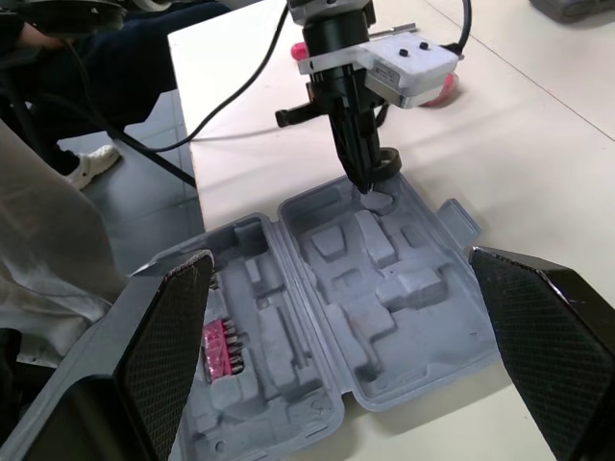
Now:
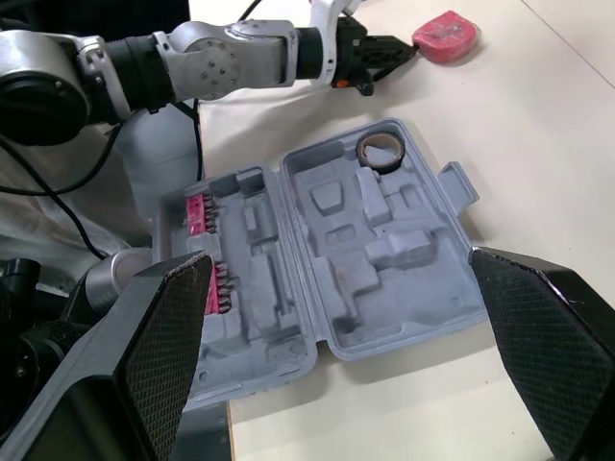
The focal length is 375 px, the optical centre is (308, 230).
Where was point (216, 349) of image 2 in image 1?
[232, 414]
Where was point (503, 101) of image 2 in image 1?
[484, 138]
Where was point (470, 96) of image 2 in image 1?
[453, 135]
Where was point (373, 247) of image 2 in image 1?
[383, 289]
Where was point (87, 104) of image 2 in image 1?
moved
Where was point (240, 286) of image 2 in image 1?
[251, 343]
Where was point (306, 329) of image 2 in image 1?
[328, 382]
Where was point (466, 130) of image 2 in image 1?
[455, 167]
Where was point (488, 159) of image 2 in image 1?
[481, 193]
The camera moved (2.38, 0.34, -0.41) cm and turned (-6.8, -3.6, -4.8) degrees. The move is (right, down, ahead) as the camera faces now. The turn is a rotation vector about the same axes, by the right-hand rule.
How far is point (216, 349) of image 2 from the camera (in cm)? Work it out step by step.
Match in image 1: (232, 414)
Lens distortion: small
Without the rotation = (232, 414) rotated by (6.8, 3.6, 4.8) degrees = (247, 354)
Disparity in x = 247 - 216 = 31 px
Pixels from centre = 247 - 308 = -61 px
Depth = (focal length * move right - pixels from centre * move ahead) / disparity = (375 * 2.38 - (-61) * (-0.41)) / 31 = (892.5 - 25.01) / 31 = 867.49 / 31 = 28.0 cm
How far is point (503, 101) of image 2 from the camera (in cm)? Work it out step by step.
Match in image 1: (484, 138)
Lens distortion: small
Without the rotation = (484, 138) rotated by (6.8, 3.6, 4.8) degrees = (530, 103)
Disparity in x = 530 - 503 = 27 px
Pixels from centre = 530 - 308 = 222 px
Depth = (focal length * move right - pixels from centre * move ahead) / disparity = (375 * 2.38 - 222 * (-0.41)) / 27 = (892.5 - (-91.02)) / 27 = 983.52 / 27 = 36.4 cm
